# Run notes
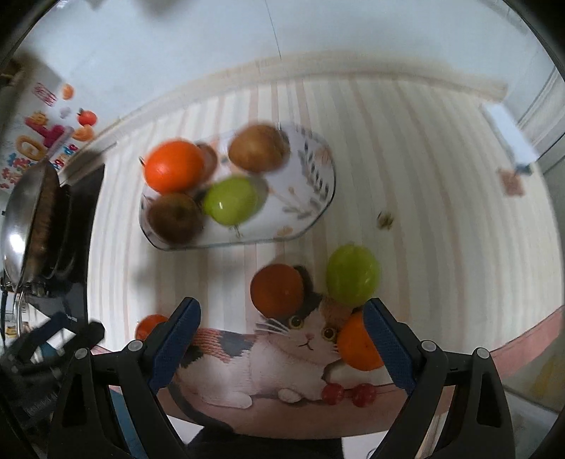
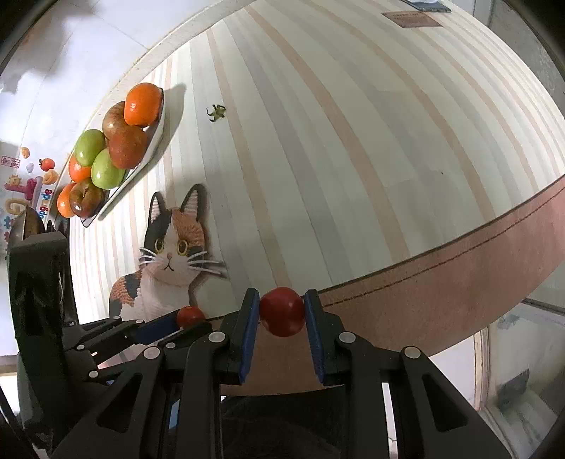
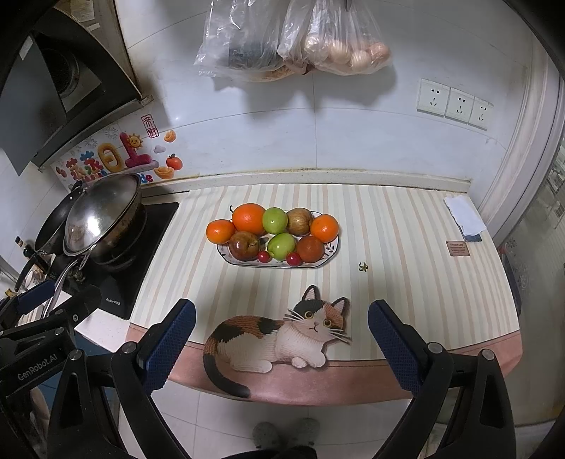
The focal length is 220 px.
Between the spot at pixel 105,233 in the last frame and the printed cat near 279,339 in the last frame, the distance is 46 centimetres.
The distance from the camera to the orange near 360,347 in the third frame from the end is 17 centimetres.
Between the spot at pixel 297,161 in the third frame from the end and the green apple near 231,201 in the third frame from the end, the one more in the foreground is the green apple near 231,201 in the third frame from the end.
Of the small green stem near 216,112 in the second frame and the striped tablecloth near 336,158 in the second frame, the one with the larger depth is the small green stem.
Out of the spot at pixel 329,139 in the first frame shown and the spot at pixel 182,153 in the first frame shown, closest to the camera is the spot at pixel 182,153 in the first frame shown.
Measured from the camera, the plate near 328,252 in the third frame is 46 centimetres away.
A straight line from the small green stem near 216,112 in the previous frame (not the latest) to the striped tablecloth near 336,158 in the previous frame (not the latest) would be 14 centimetres long.
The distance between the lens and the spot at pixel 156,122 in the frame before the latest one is 22 centimetres.
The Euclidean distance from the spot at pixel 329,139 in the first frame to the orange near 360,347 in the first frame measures 26 centimetres.
